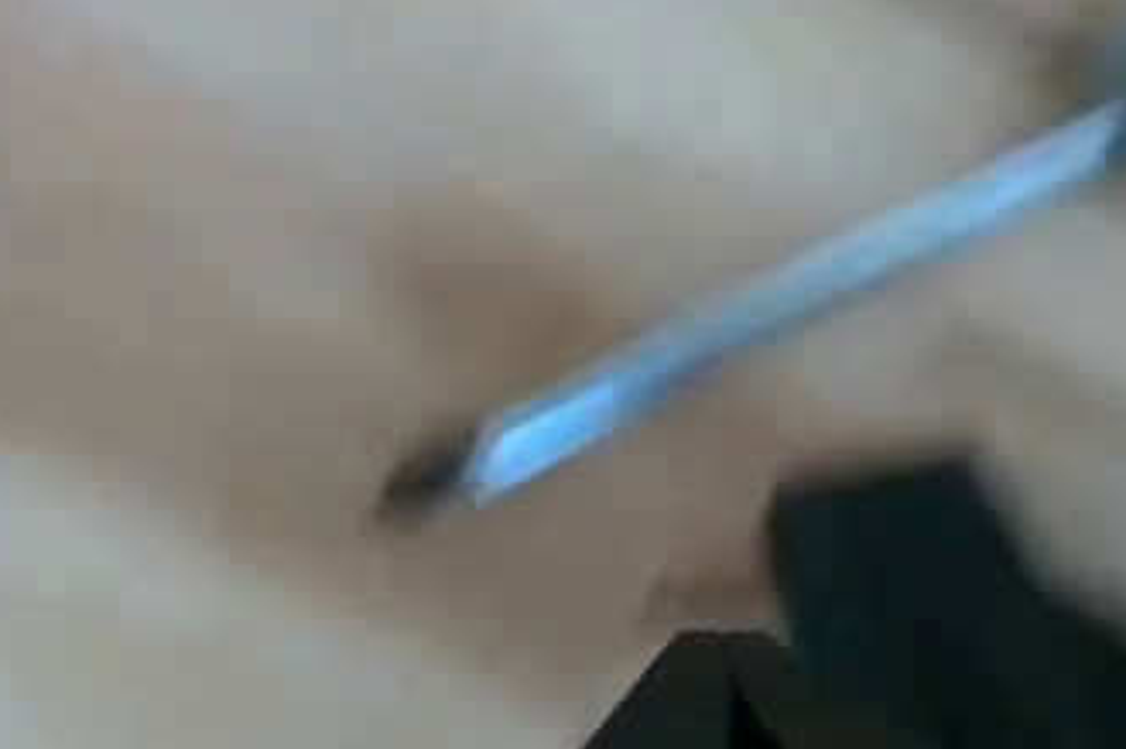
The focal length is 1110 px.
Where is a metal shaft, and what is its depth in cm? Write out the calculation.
Location: (494, 456)
Opposite edges: (389, 509), (1120, 128)
Span in the image = √((1120 − 389)² + (509 − 128)²) = 824 px
True span ≈ 9.8 cm
Depth = focal length × true span ÷ span in the image = 1110 × 9.8 ÷ 824 = 13.2 cm
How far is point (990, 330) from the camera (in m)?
0.141
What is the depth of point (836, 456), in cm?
14.2
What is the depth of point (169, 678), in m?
0.141
